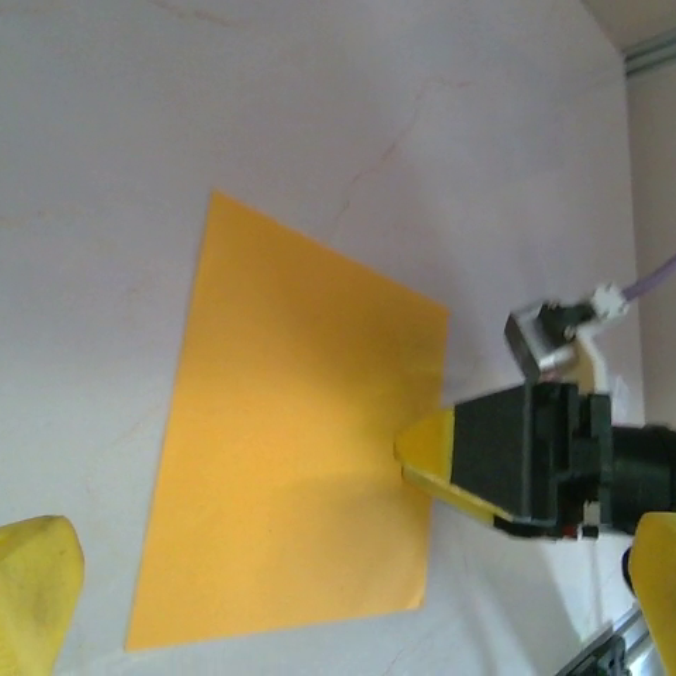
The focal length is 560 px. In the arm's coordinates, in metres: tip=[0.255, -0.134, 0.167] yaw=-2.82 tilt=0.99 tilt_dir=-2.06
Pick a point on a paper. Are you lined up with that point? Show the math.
Paper: at (296, 479)
Spot straight below the gripper: (37, 487)
Gap right in the image ≈ 0.121 m
Gap up in the image ≈ -0.006 m
Image right, in the arm's axes = (cos(yaw), sin(yaw)) = (cos(-2.82), sin(-2.82)) = (-0.949, -0.316)
Image up, in the arm's axes = (-sin(yaw), cos(yaw)) = (0.316, -0.949)
Move = gap right * image right + gap up * image up = 0.121 * (-0.949, -0.316) + (-0.006) * (0.316, -0.949) = (-0.117, -0.033) m
New position = tip + move = (0.255, -0.134) + (-0.117, -0.033) = (0.138, -0.167) m
Distance to move = sqrt((-0.117)^2 + (-0.033)^2) = 0.122 m
Lined up (within 0.02 m)? 0.122 >= 0.02, so no
